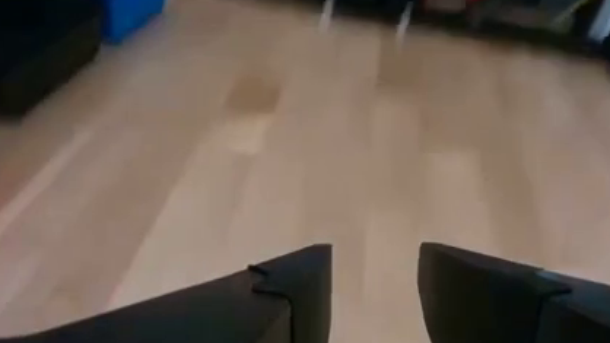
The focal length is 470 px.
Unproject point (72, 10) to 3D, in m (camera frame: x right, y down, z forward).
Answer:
(-0.224, -0.155, 0.470)

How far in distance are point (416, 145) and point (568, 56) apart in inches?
14.72

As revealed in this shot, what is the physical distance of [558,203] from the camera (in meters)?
0.38

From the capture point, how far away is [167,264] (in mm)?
292

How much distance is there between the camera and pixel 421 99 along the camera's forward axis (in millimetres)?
496

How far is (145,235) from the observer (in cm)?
30.8

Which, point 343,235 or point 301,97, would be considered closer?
point 343,235

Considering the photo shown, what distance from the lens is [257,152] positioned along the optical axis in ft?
1.27

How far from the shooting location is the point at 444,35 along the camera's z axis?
25.42 inches

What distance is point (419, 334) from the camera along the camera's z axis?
0.27 meters

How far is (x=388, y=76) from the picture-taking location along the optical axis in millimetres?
531

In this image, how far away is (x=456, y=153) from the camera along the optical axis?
421 mm

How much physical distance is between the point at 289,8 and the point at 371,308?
0.49m

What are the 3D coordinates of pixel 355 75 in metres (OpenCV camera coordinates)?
(0.057, -0.106, 0.524)

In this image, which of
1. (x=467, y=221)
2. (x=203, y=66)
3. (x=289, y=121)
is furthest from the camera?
(x=203, y=66)

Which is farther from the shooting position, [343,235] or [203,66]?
[203,66]

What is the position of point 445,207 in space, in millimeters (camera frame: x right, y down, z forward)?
(110, 28, 363)

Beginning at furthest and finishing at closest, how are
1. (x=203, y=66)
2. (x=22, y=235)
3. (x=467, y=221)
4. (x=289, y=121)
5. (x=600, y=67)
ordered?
(x=600, y=67)
(x=203, y=66)
(x=289, y=121)
(x=467, y=221)
(x=22, y=235)

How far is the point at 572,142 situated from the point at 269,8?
41.8 centimetres

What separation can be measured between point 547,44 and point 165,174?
1.870 feet

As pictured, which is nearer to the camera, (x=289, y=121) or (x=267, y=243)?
(x=267, y=243)

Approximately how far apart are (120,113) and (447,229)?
11.43 inches

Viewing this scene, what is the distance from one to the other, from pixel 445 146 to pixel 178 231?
0.25 meters
